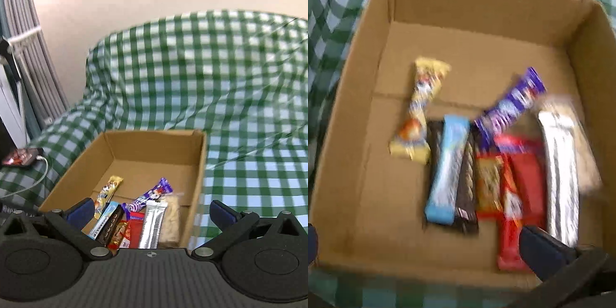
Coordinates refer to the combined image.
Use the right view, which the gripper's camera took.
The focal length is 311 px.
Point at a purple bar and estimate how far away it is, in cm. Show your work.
Location: (510, 106)
Opposite edges: (498, 100), (517, 119)
Size in pixels = √((517 − 498)² + (119 − 100)²) = 27 px
Real size ≈ 3.0 cm
Distance from the camera = focal length × real size ÷ size in pixels = 311 × 3.0 ÷ 27 = 34.6 cm
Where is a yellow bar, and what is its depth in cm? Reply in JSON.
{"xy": [421, 111], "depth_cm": 31.6}
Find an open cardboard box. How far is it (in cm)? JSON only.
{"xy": [362, 106], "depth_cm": 30.5}
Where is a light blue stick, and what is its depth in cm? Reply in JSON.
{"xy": [448, 169], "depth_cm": 29.2}
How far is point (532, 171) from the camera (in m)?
0.29
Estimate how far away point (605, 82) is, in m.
0.31
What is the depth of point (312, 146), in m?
0.34
